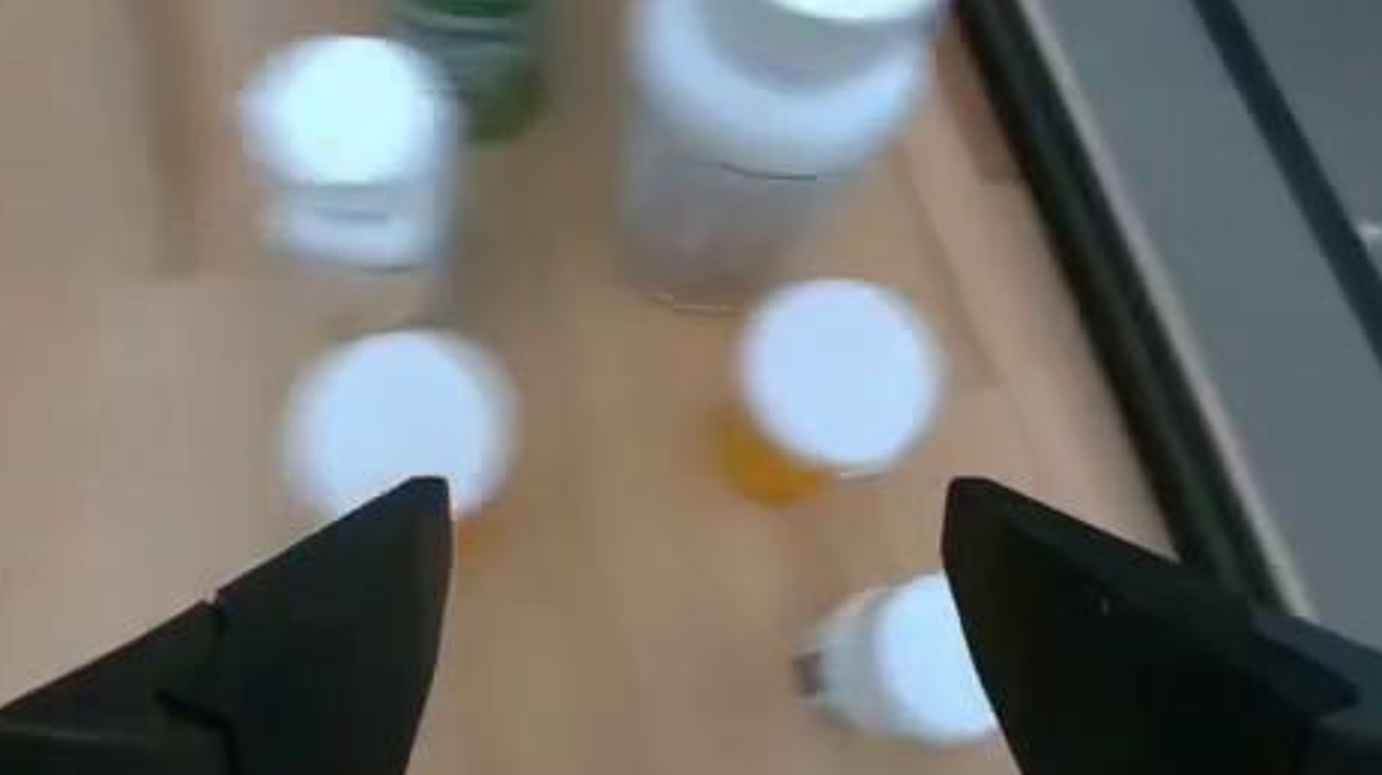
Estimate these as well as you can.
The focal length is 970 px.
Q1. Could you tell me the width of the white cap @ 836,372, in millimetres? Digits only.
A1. 46

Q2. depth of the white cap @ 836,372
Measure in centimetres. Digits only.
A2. 21.8

